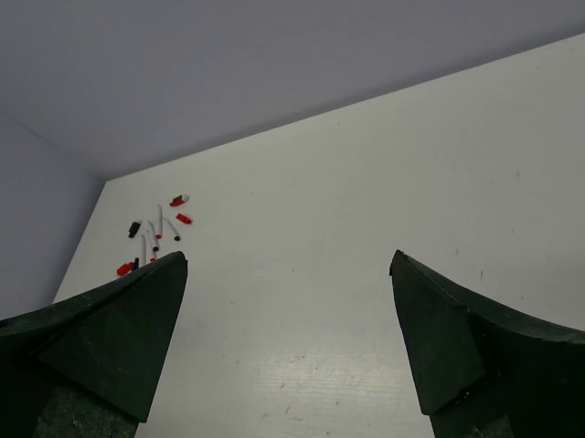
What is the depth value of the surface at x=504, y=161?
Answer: 440 millimeters
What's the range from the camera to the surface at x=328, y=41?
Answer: 536 millimeters
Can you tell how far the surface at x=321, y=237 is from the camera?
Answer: 515 millimeters
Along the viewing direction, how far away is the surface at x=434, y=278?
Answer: 110 millimeters
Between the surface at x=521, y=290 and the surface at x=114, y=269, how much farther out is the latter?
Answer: 352 millimeters
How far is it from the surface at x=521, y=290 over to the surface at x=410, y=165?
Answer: 215 millimeters
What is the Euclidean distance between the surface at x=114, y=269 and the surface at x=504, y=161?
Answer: 703 millimeters
